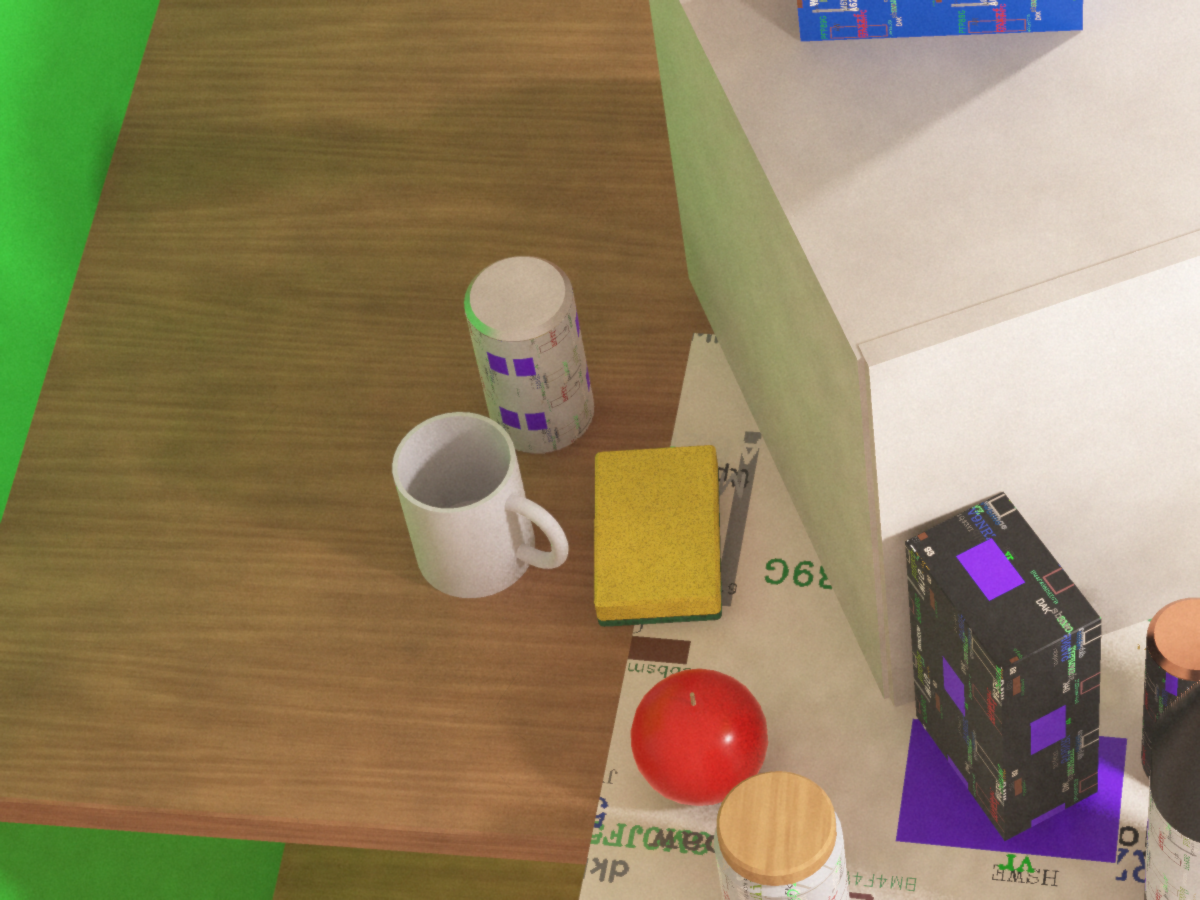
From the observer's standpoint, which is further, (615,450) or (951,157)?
(615,450)

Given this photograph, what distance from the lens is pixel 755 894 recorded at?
1709mm

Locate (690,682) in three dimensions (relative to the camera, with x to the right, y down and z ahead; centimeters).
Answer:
(5.1, 13.1, 181.0)

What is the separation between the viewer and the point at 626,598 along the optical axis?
6.247 ft

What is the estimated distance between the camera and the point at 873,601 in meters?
1.797

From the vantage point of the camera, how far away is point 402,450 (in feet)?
6.261

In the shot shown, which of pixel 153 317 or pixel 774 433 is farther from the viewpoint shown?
pixel 153 317

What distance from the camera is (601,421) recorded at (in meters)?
2.016

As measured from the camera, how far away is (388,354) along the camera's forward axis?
81.41 inches

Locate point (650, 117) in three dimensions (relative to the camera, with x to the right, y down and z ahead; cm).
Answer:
(3.4, -22.5, 216.4)

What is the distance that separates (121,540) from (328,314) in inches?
8.26

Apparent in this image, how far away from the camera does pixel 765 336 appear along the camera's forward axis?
186.0cm

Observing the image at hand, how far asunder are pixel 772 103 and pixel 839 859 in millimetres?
407

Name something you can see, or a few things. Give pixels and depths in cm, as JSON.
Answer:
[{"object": "mug", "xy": [478, 531], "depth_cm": 189.4}, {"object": "box", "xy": [1005, 664], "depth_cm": 166.4}]

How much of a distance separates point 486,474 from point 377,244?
9.27 inches

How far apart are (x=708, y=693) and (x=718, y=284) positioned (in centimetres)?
28.9

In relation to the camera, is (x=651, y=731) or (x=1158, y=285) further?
(x=651, y=731)

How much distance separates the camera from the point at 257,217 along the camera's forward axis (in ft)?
7.056
